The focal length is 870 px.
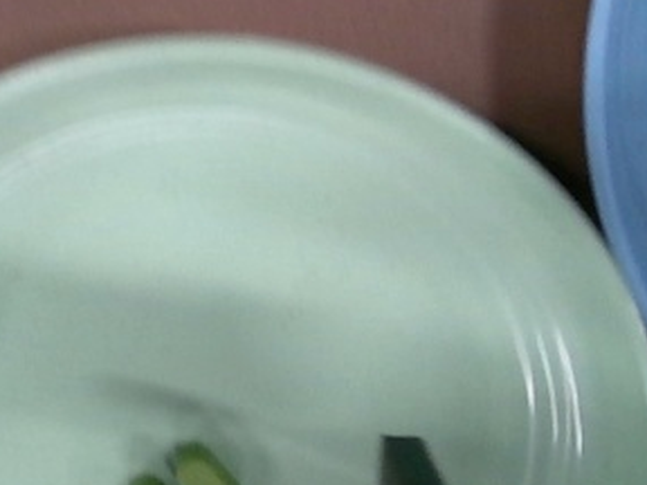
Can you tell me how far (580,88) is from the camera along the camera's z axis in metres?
0.198

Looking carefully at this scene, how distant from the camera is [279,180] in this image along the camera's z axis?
19.0 centimetres

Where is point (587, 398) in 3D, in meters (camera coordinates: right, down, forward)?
(0.057, 0.034, 0.203)

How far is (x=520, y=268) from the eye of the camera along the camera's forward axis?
0.195 metres

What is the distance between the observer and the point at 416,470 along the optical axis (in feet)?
0.476

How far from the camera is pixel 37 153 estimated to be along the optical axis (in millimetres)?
178

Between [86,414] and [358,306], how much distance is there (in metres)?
0.068

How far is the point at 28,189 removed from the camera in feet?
0.598

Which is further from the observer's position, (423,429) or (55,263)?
(423,429)

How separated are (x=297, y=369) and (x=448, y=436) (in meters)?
0.040

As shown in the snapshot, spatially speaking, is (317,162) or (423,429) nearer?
(317,162)

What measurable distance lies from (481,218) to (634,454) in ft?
0.196

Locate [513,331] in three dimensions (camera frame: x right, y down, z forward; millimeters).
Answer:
(42, 19, 206)

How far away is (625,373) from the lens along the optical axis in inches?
7.53

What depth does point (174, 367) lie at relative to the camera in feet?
0.662

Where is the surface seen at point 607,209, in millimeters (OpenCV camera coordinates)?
(54, -7, 176)

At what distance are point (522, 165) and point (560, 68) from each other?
3.6 cm

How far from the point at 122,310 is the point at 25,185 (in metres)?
0.036

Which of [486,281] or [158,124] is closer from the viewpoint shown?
[158,124]

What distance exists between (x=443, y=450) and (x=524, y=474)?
20mm

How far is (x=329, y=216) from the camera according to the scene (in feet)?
0.637
